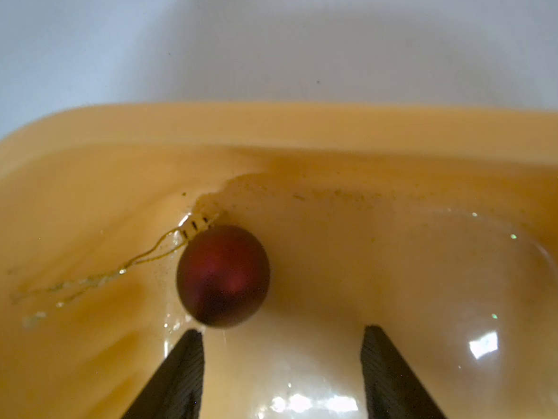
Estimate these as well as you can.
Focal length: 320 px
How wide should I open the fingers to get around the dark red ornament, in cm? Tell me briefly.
Close to 3.0 cm.
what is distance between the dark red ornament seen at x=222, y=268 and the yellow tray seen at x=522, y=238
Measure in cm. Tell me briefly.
Close to 8.7 cm.
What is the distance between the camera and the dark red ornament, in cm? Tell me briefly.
Looks like 9.8 cm.
